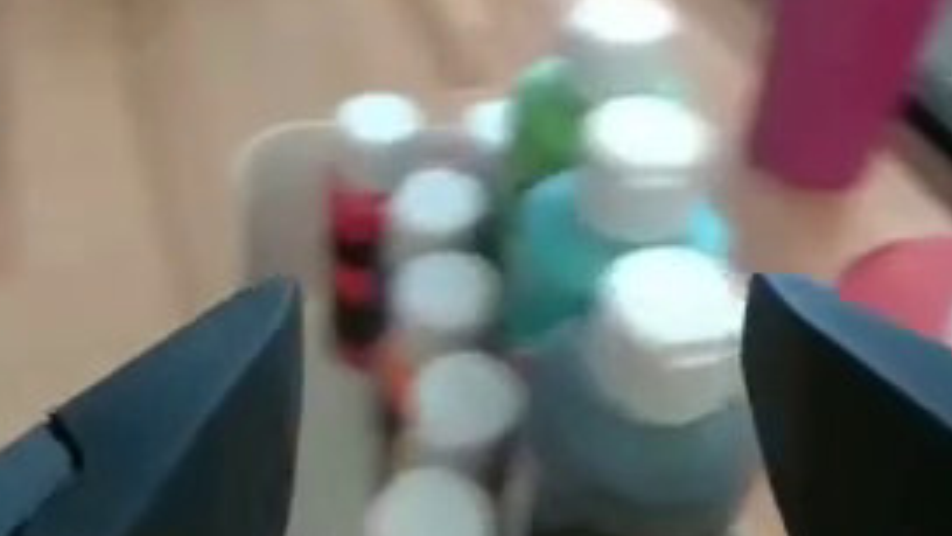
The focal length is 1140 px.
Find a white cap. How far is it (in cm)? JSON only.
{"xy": [670, 292], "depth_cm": 21.3}
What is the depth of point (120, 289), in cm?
43.5
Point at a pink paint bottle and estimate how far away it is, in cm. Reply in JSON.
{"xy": [428, 527], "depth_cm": 24.2}
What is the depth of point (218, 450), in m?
0.07
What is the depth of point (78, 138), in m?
0.51
